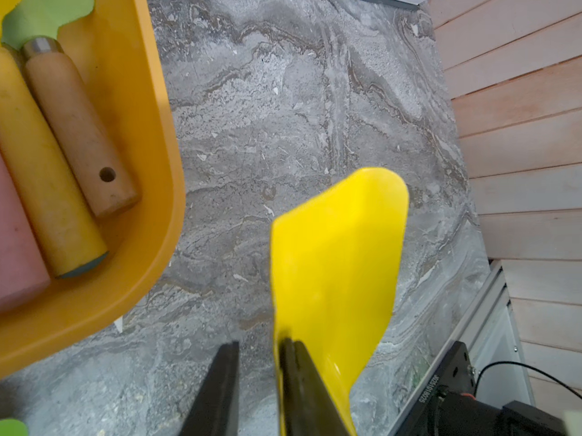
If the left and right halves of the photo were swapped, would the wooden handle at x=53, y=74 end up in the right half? yes
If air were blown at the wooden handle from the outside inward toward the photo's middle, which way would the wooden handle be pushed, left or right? right
